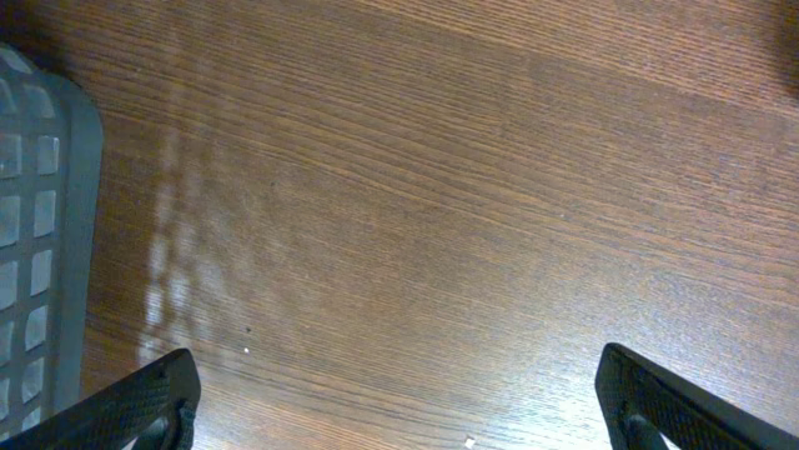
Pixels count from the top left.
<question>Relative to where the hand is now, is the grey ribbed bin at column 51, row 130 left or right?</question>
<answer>left</answer>
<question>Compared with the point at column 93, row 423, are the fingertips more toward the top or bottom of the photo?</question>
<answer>top</answer>
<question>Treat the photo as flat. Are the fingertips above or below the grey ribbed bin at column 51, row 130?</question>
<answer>below</answer>
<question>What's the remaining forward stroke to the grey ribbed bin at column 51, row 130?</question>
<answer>0.155 m</answer>
